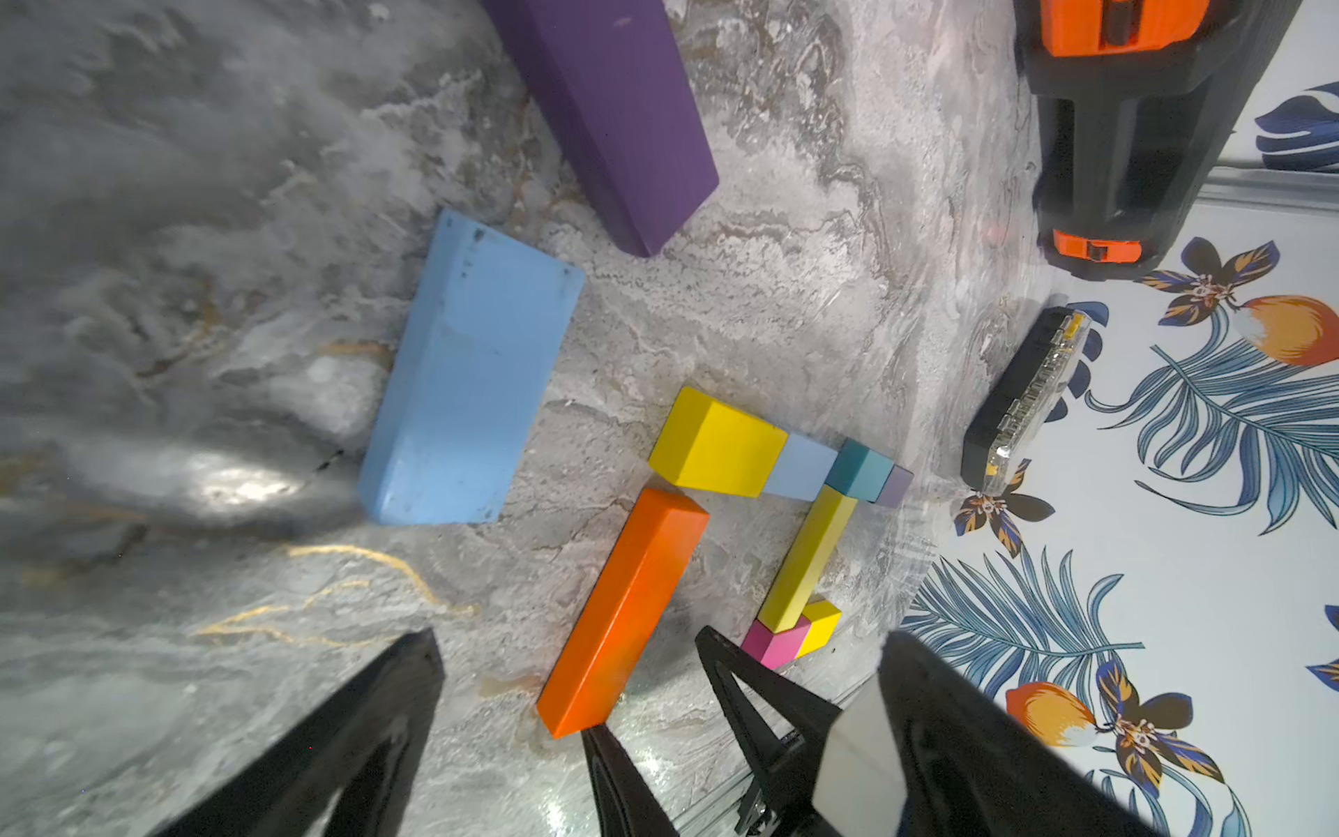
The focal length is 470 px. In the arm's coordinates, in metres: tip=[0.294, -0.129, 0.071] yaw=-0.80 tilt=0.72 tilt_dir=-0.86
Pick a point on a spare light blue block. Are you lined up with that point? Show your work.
Spare light blue block: pixel (464, 376)
Going straight down, the gripper lands at: (519, 502)
Offset right in the picture ≈ -0.012 m
Offset up in the picture ≈ 0.048 m
Picture right, in the arm's axes = (cos(yaw), sin(yaw)) = (cos(-0.80), sin(-0.80)) = (0.697, -0.717)
Picture up, in the arm's axes = (-sin(yaw), cos(yaw)) = (0.717, 0.697)
Move = offset right × picture right + offset up × picture up = -0.012 × (0.697, -0.717) + 0.048 × (0.717, 0.697) = (0.026, 0.042) m
Goal = tip + move = (0.294, -0.129) + (0.026, 0.042) = (0.320, -0.087) m
Distance to move = √(0.026² + 0.042²) = 0.049 m
Lined up (within 0.02 m)? 0.049 ≥ 0.02, so no
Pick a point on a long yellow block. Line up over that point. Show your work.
Long yellow block: pixel (807, 559)
Going straight down, the gripper lands at: (519, 502)
Offset right in the picture ≈ 0.159 m
Offset up in the picture ≈ -0.124 m
Picture right, in the arm's axes = (cos(yaw), sin(yaw)) = (cos(-0.80), sin(-0.80)) = (0.697, -0.717)
Picture up, in the arm's axes = (-sin(yaw), cos(yaw)) = (0.717, 0.697)
Move = offset right × picture right + offset up × picture up = 0.159 × (0.697, -0.717) + (-0.124) × (0.717, 0.697) = (0.022, -0.200) m
Goal = tip + move = (0.294, -0.129) + (0.022, -0.200) = (0.316, -0.329) m
Distance to move = √(0.022² + (-0.200)²) = 0.201 m
Already lined up (within 0.02 m)? 0.201 ≥ 0.02, so no
